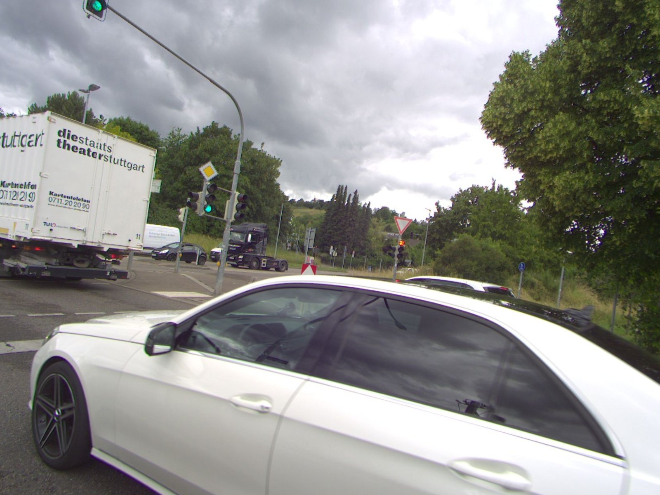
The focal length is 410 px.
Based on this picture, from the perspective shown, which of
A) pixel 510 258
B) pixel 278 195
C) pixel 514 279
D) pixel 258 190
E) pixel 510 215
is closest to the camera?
pixel 514 279

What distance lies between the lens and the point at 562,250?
469 inches

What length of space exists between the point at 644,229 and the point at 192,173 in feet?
175

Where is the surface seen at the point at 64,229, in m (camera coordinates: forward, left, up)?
(8.68, 5.62, 0.36)

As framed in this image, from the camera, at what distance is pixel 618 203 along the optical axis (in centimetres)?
950

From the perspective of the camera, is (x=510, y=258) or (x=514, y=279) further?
(x=510, y=258)

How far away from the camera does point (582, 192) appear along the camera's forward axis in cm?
929

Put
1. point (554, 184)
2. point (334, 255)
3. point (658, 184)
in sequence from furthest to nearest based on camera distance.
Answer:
point (334, 255) → point (554, 184) → point (658, 184)

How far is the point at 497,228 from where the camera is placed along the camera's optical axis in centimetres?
3300

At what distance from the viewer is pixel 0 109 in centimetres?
5655

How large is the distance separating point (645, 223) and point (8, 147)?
51.6ft

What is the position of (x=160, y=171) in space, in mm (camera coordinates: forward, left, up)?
(10511, 4336, 1875)

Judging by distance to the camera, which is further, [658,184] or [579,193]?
[579,193]

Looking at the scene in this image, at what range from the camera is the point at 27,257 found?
1015cm

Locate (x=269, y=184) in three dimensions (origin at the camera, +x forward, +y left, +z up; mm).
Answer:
(62619, 9237, 9253)

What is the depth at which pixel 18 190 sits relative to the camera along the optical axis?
8986mm

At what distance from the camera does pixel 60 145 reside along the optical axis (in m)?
8.47

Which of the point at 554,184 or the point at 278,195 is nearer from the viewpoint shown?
the point at 554,184

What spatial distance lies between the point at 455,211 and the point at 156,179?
1514 inches

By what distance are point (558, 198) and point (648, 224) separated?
2667mm

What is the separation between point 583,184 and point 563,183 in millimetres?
446

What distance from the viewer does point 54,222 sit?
849 centimetres

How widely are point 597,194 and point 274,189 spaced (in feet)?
184
